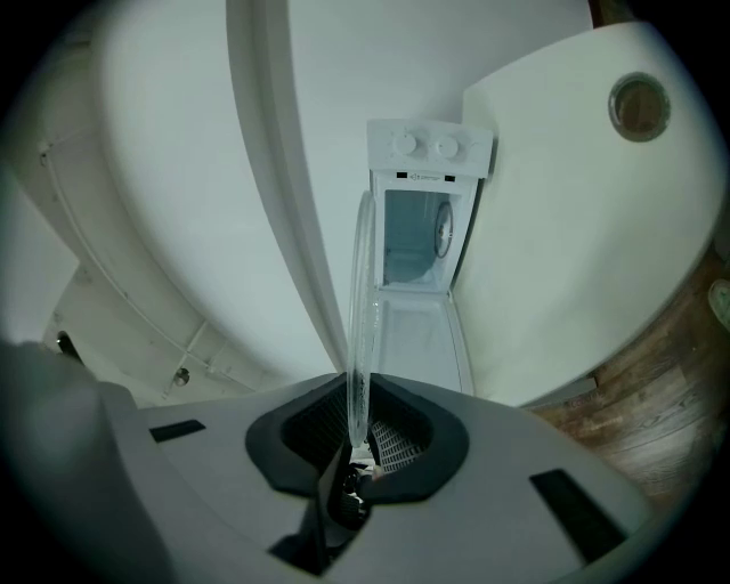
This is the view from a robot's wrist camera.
> Pixel x=288, y=373 vs pixel x=252, y=221: is the first one nearer the camera?
No
> Pixel x=416, y=148 vs pixel x=234, y=364: is the first one nearer the camera?
Yes
> Pixel x=332, y=363 vs pixel x=406, y=308: is the first one nearer the camera?
No
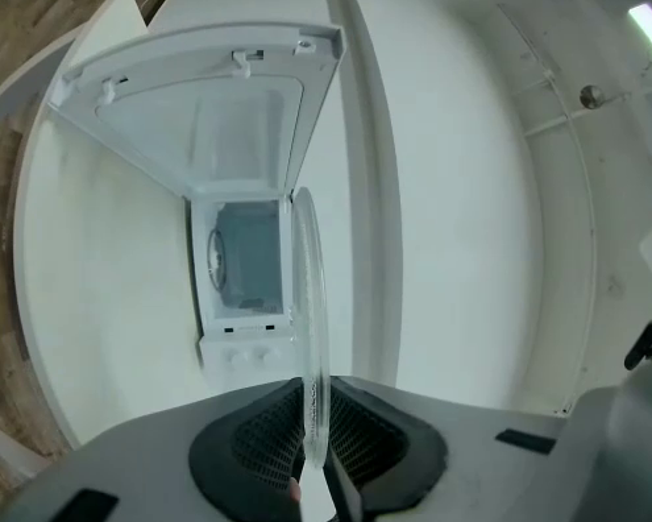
> Pixel x=219, y=289 vs pixel x=488, y=377: is the first one nearer the camera?
Yes
> Pixel x=190, y=129 vs pixel x=323, y=116: is the first one nearer the camera?
Yes
> Pixel x=249, y=114 vs pixel x=460, y=334: is the first one nearer the camera?
Yes
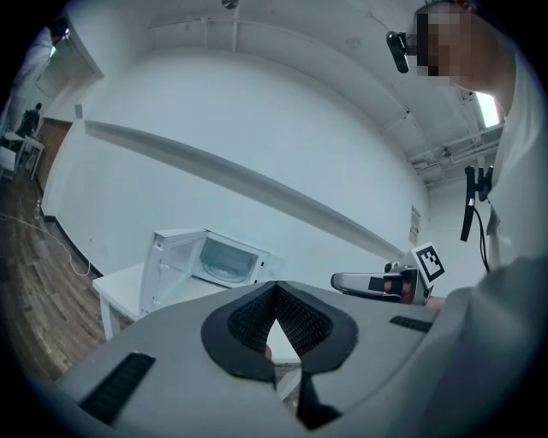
> Pixel x=273, y=245 vs pixel x=186, y=264: is the first one nearer the camera?
No
> Pixel x=184, y=233 vs pixel x=199, y=158: is the first one nearer the camera?
Yes
> Pixel x=386, y=160 vs pixel x=163, y=158: is the first one nearer the camera?
No
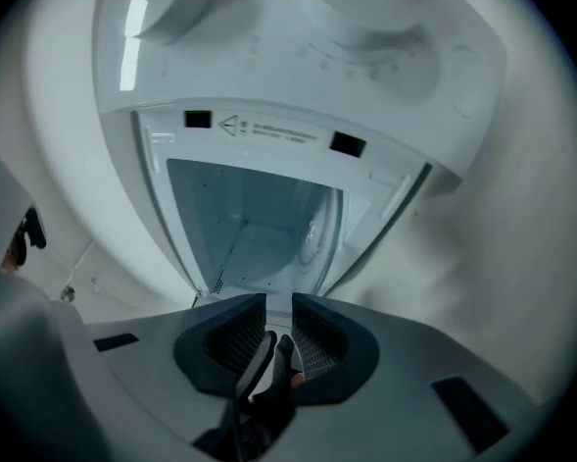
> Pixel x=380, y=176 vs pixel x=353, y=244: is the first one nearer the camera?
Yes
> Pixel x=171, y=135 vs pixel x=392, y=200: is the first one nearer the camera?
Yes
> Pixel x=231, y=223 vs pixel x=168, y=143: is the first one nearer the camera?
No
